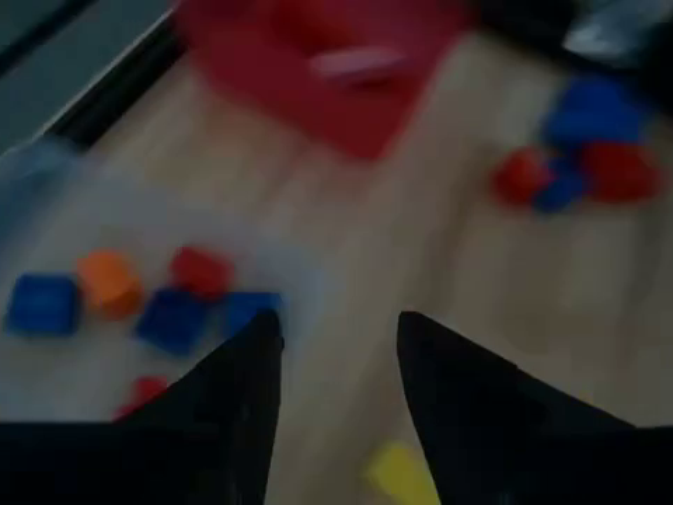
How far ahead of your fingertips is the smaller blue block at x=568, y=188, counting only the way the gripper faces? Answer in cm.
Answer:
Approx. 22.3 cm.
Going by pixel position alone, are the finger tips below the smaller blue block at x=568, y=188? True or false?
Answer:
True.
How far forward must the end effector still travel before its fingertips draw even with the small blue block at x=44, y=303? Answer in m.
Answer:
Approx. 0.130 m.
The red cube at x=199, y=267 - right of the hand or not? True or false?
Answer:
False.
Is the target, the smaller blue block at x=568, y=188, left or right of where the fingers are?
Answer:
Right.
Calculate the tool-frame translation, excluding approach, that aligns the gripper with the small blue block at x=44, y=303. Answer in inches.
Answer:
6.1 in to the left; 2.2 in down.
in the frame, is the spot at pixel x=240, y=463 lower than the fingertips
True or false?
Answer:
True.
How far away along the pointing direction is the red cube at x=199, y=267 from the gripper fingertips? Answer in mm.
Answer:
Approx. 141 mm.
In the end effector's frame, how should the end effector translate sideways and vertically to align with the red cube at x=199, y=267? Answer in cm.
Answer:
7.0 cm to the left; 3.7 cm down.
